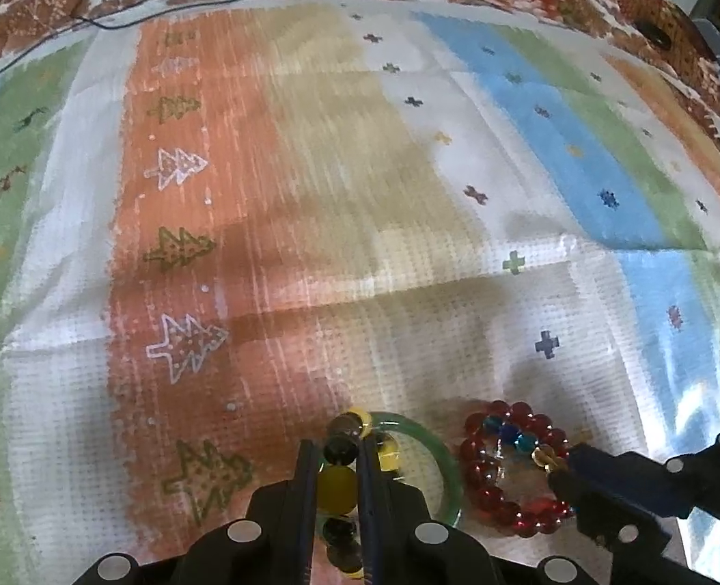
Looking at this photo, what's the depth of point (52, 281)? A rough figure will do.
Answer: 0.20 metres
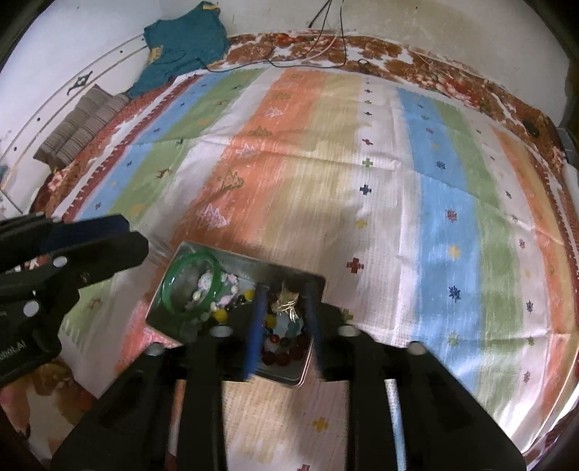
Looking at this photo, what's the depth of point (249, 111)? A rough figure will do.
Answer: 0.41 metres
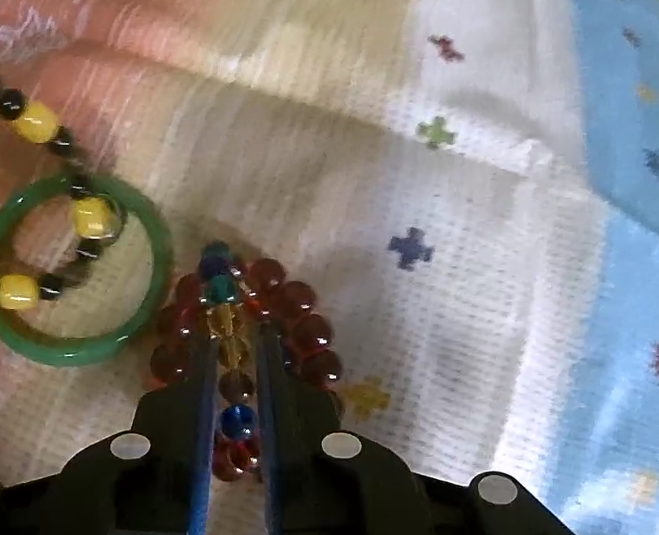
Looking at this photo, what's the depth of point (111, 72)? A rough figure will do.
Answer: 0.19 metres
